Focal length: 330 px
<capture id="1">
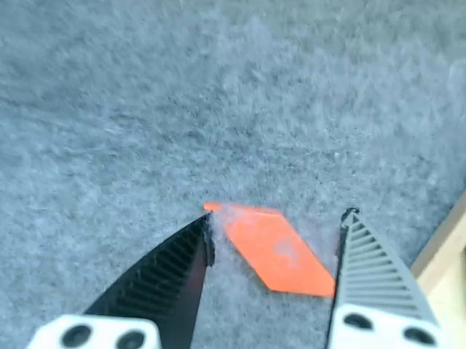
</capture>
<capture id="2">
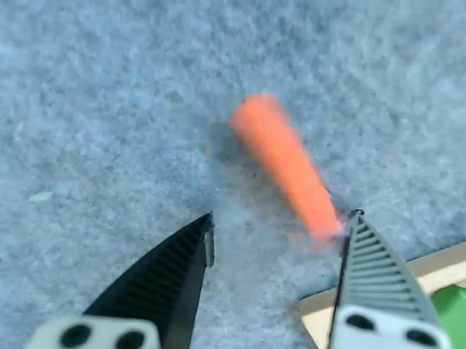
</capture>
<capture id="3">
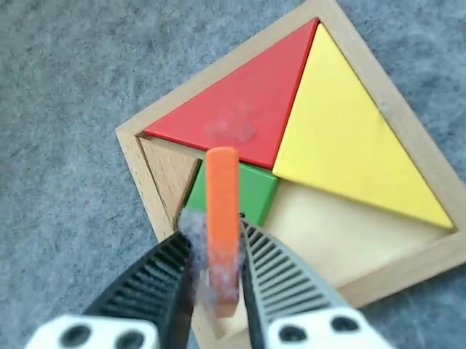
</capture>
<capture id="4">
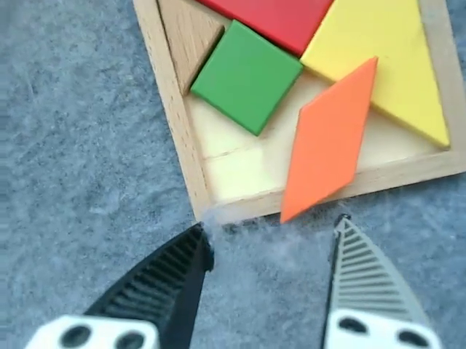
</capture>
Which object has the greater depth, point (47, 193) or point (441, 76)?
point (47, 193)

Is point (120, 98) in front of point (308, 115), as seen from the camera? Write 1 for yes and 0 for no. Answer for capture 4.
0

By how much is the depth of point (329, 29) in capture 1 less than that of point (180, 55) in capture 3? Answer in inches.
1.2

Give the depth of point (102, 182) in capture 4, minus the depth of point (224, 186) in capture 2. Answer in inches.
1.7

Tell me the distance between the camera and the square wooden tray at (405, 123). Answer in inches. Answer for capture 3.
4.9

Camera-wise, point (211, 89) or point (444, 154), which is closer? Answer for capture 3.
point (444, 154)

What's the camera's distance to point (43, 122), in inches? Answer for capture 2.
4.3

